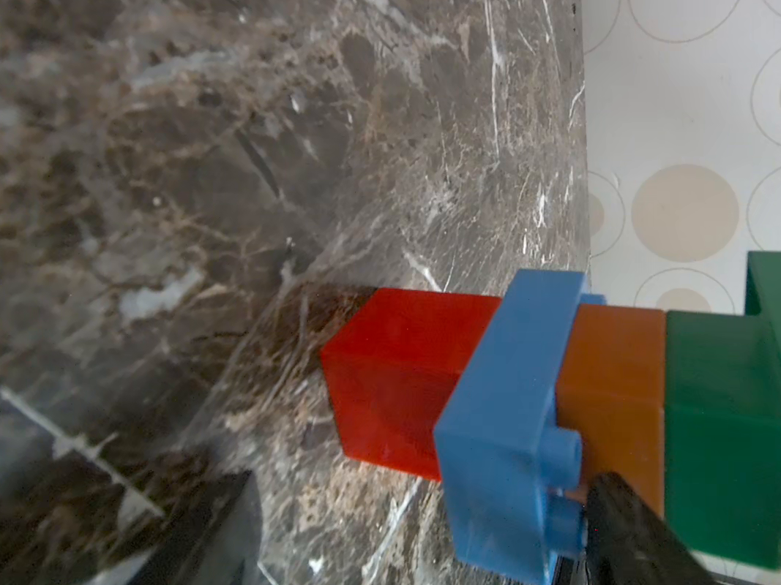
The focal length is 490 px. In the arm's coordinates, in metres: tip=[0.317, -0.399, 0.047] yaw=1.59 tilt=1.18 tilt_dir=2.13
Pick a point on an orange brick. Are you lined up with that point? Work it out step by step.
Orange brick: at (617, 383)
Where the gripper would land if it went straight down: (417, 498)
Error right in the image ≈ 0.015 m
Error up in the image ≈ 0.021 m
Image right, in the arm's axes = (cos(yaw), sin(yaw)) = (cos(1.59), sin(1.59)) = (-0.019, 1.000)
Image up, in the arm's axes = (-sin(yaw), cos(yaw)) = (-1.000, -0.019)
Move = error right × image right + error up × image up = 0.015 × (-0.019, 1.000) + 0.021 × (-1.000, -0.019) = (-0.021, 0.015) m
New position = tip + move = (0.317, -0.399) + (-0.021, 0.015) = (0.296, -0.384) m
Length of the move = √((-0.021)² + 0.015²) = 0.026 m
Lined up (within 0.02 m)? 0.026 ≥ 0.02, so no
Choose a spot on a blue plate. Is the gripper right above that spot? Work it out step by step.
Blue plate: at (504, 428)
Where the gripper would land if it went straight down: (417, 498)
Error right in the image ≈ 0.000 m
Error up in the image ≈ 0.015 m
Image right, in the arm's axes = (cos(yaw), sin(yaw)) = (cos(1.59), sin(1.59)) = (-0.019, 1.000)
Image up, in the arm's axes = (-sin(yaw), cos(yaw)) = (-1.000, -0.019)
Move = error right × image right + error up × image up = 0.000 × (-0.019, 1.000) + 0.015 × (-1.000, -0.019) = (-0.015, 0.000) m
New position = tip + move = (0.317, -0.399) + (-0.015, 0.000) = (0.302, -0.399) m
Length of the move = √((-0.015)² + 0.000²) = 0.015 m
Lined up (within 0.02 m)? 0.015 < 0.02, so yes
